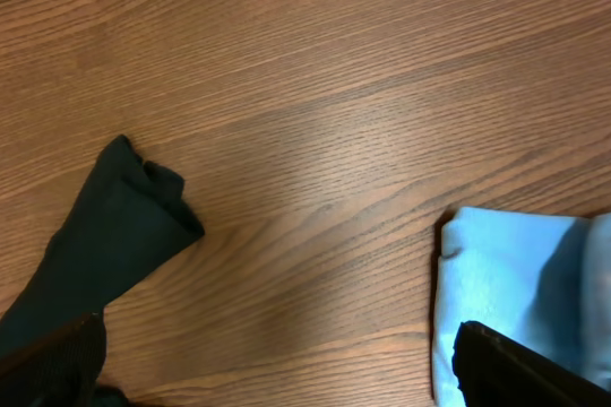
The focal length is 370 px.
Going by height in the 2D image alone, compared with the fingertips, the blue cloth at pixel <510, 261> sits higher.
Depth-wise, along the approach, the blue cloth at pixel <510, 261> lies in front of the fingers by 17.0cm.
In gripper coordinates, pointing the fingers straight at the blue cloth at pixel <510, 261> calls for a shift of 18.2cm right and 9.6cm down.
